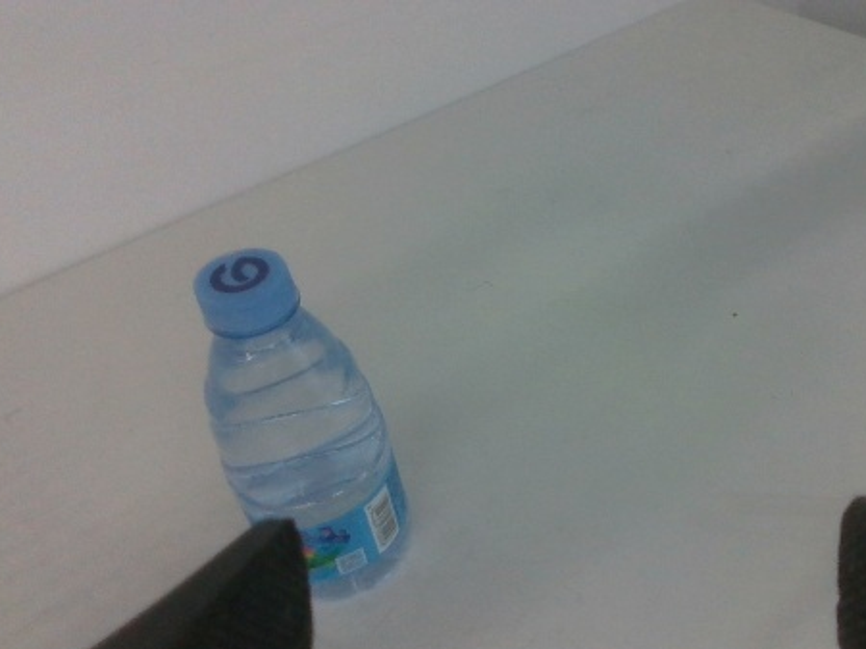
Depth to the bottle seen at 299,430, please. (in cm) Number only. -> 31.4
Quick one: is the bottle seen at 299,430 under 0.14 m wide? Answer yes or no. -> yes
